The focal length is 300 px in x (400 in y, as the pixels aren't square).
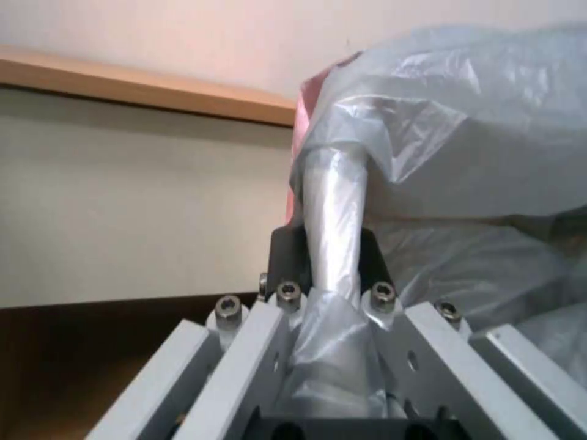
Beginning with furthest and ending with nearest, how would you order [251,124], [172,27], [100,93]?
[172,27], [251,124], [100,93]

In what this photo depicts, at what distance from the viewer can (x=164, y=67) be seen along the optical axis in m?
0.553

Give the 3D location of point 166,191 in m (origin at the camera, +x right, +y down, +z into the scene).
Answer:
(-0.115, -0.020, 0.270)

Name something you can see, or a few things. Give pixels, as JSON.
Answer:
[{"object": "garbage bag", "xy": [332, 226]}]

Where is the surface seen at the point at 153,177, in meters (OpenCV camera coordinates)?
(-0.123, -0.029, 0.263)

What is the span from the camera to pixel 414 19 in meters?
0.672

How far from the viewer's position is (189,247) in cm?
29.0

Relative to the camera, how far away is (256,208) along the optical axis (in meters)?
0.305

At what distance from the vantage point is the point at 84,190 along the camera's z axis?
24.9 centimetres

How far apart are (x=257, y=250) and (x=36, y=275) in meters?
0.195

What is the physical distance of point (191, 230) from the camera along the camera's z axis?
11.27 inches

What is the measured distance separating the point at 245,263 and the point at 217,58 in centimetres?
38.6

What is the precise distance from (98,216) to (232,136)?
0.416 feet

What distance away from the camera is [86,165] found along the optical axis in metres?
0.245

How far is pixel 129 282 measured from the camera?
0.912ft

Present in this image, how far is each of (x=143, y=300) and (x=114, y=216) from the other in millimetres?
67

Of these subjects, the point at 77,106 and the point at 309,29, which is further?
the point at 309,29
